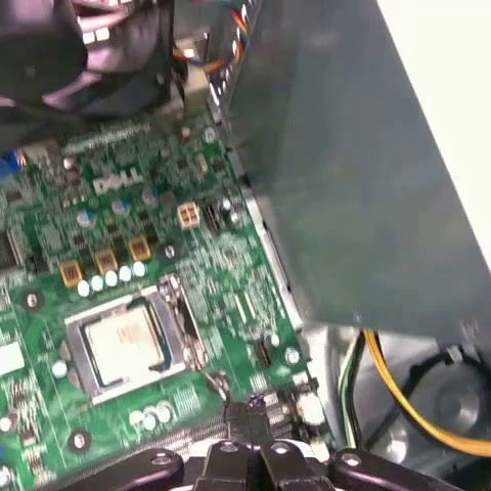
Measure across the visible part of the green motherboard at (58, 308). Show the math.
Real size ≈ 15.6 cm
Opposite edges: (12, 175), (111, 456)
Size in the image = √((111 - 12)² + (456 - 175)²) = 298 px
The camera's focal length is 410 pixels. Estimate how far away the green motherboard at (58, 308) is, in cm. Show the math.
Depth = focal length × real size / size in the image = 410 × 15.6 / 298 = 21.5 cm
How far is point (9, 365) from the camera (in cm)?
20.3
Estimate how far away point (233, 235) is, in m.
0.228
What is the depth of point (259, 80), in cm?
17.5
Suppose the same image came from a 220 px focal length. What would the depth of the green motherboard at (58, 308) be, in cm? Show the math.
Depth = focal length × real size / size in the image = 220 × 15.6 / 298 = 11.5 cm
